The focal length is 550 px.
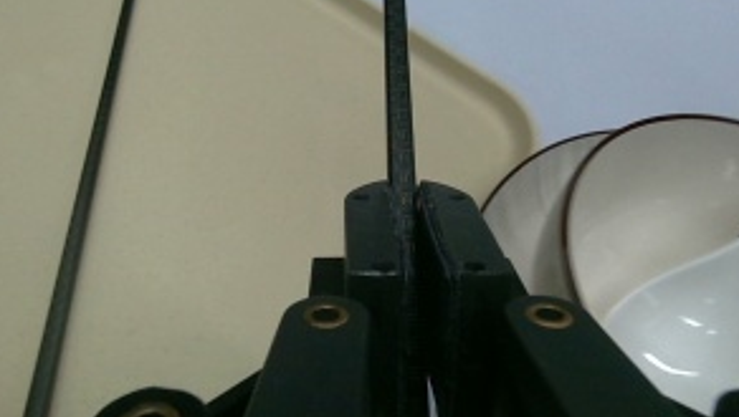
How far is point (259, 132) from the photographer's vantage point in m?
0.229

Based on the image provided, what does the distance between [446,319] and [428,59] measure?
201 mm

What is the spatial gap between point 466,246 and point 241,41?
206 millimetres

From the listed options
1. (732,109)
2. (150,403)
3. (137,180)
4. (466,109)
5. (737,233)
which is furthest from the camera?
(732,109)

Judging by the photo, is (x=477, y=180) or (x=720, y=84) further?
(x=720, y=84)

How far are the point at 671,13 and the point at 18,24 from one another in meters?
0.341

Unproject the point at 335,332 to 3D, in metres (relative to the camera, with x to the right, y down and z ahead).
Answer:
(-0.004, 0.015, 0.067)

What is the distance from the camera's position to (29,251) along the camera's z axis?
0.624ft

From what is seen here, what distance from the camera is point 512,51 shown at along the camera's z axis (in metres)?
0.280

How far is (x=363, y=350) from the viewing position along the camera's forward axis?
2.51 inches

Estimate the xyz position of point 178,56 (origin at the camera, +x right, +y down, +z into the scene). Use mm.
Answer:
(-87, -69, 245)

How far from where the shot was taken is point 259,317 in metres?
0.189

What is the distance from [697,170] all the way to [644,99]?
0.108 m

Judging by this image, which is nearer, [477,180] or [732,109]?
[477,180]

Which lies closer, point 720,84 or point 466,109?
point 466,109

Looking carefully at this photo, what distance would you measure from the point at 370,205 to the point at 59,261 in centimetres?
14.6

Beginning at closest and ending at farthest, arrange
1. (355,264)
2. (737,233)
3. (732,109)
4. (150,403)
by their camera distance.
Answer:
(150,403)
(355,264)
(737,233)
(732,109)

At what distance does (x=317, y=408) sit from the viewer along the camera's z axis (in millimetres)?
55

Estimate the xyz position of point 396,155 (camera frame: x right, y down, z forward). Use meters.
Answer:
(0.005, -0.011, 0.109)

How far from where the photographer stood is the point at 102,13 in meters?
0.253

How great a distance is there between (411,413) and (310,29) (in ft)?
0.719

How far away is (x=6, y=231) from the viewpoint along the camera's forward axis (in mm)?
193

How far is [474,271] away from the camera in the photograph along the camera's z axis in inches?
2.99
